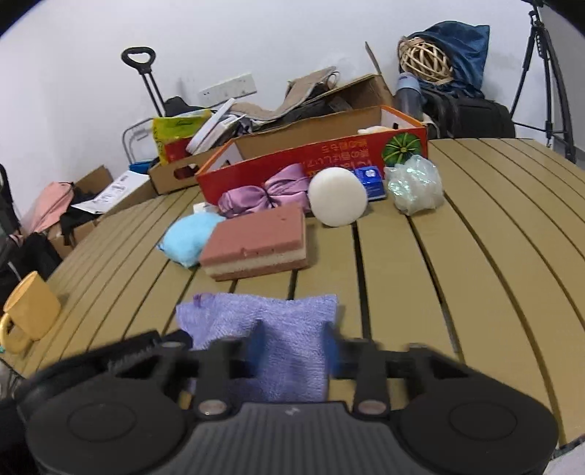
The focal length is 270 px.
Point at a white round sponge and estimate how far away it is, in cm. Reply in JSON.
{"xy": [338, 197], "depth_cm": 27.5}
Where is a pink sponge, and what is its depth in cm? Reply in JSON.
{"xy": [267, 241], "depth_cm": 24.1}
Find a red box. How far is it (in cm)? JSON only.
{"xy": [234, 167], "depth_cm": 34.1}
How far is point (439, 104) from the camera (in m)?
0.43
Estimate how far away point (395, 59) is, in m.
0.77
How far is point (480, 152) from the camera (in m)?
0.37
